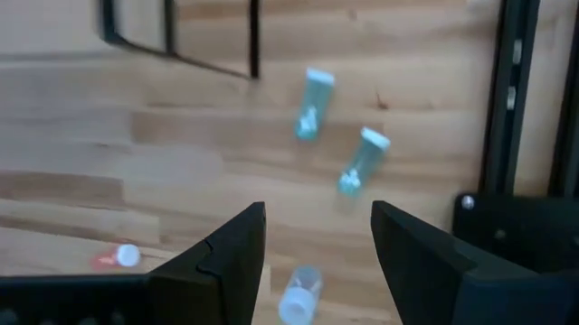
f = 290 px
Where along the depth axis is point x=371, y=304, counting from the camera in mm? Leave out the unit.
310
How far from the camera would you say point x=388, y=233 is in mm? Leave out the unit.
91
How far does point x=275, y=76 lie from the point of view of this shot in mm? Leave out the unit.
299
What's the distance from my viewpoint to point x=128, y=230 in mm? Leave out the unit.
370
